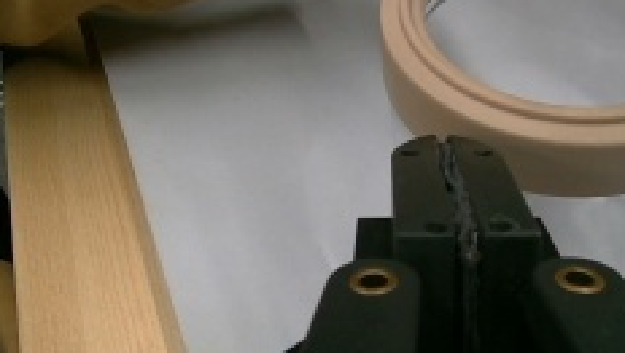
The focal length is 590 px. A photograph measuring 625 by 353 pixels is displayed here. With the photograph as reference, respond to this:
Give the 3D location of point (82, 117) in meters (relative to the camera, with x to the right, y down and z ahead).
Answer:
(-0.092, -0.025, 0.252)

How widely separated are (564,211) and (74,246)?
0.548ft

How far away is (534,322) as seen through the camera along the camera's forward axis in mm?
66

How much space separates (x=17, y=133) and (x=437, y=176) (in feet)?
0.694

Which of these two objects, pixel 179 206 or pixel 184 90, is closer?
pixel 179 206

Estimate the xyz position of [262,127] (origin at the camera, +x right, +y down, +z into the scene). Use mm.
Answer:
(-18, -19, 230)

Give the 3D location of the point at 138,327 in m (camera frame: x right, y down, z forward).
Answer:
(-0.053, 0.046, 0.193)

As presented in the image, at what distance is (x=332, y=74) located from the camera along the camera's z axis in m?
0.242

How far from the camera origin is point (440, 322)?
3.01 inches

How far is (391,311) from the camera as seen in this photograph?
0.065 m

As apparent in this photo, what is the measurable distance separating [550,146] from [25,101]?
0.230m

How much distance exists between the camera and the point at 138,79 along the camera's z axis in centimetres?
25.8

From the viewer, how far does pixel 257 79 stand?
0.247 m

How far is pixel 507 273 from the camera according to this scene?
7.4 cm

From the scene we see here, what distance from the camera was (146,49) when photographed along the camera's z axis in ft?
0.884

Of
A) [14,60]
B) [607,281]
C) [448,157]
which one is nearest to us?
[607,281]

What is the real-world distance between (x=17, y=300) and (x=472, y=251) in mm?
178

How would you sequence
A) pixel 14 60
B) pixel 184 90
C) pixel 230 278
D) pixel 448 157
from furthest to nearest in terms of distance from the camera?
pixel 14 60 > pixel 184 90 > pixel 230 278 > pixel 448 157

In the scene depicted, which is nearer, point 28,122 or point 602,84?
point 602,84

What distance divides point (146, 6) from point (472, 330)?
195mm

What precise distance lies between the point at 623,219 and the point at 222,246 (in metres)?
0.133

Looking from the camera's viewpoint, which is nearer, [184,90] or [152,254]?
[152,254]

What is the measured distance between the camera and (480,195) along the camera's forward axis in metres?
0.084
